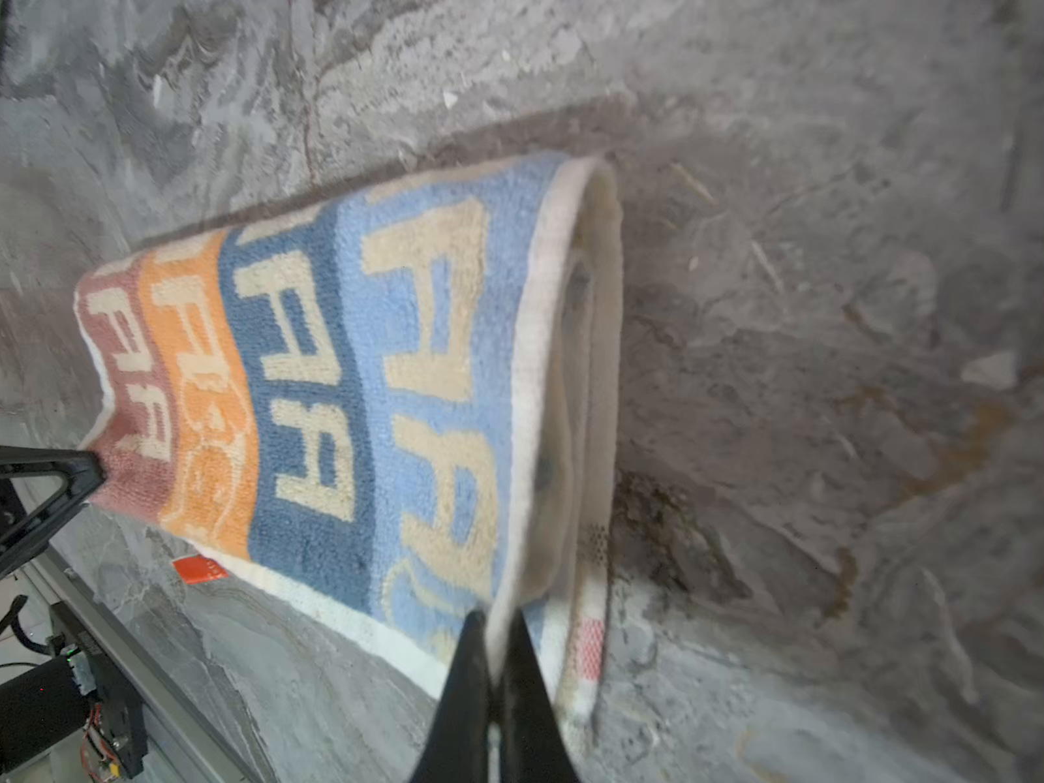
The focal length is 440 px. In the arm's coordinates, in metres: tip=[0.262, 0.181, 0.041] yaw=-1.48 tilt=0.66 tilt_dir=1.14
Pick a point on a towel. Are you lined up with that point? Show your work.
Towel: at (357, 360)
Spot straight below the gripper: (549, 566)
Error right in the picture ~ -0.051 m
Error up in the picture ~ 0.052 m
Picture right, in the arm's axes = (cos(yaw), sin(yaw)) = (cos(-1.48), sin(-1.48)) = (0.091, -0.996)
Picture up, in the arm's axes = (-sin(yaw), cos(yaw)) = (0.996, 0.091)
Move = error right * picture right + error up * picture up = -0.051 * (0.091, -0.996) + 0.052 * (0.996, 0.091) = (0.047, 0.056) m
Goal = tip + move = (0.262, 0.181) + (0.047, 0.056) = (0.309, 0.237) m
Length of the move = sqrt(0.047**2 + 0.056**2) = 0.073 m
Lined up (within 0.02 m)? 0.073 >= 0.02, so no
